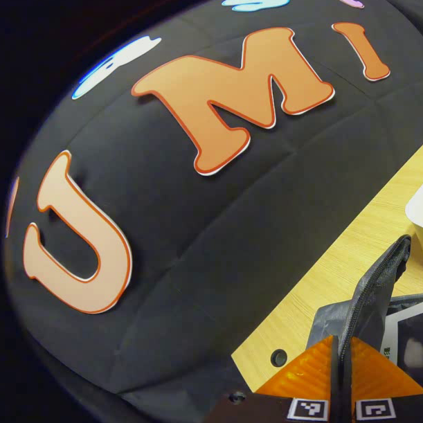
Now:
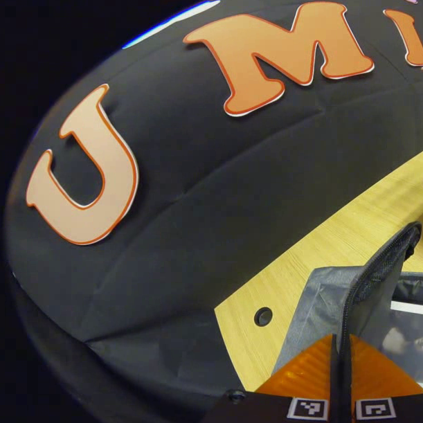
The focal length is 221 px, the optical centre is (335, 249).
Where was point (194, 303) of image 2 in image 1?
[211, 353]
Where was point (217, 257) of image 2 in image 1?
[223, 309]
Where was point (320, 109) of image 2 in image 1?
[290, 149]
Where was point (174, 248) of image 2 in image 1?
[180, 308]
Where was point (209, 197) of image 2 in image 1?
[202, 257]
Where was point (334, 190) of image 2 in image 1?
[322, 226]
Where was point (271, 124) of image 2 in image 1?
[245, 176]
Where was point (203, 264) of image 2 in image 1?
[211, 318]
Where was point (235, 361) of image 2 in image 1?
hidden
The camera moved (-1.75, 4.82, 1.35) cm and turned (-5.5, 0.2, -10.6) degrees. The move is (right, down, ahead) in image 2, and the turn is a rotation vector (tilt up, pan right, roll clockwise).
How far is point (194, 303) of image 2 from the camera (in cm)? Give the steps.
In image 1: (211, 353)
Lens distortion: too large to triangulate
Depth by eye ≈ 52.2 cm
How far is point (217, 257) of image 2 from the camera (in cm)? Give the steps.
In image 1: (223, 309)
Lens distortion: too large to triangulate
Depth by eye ≈ 48.5 cm
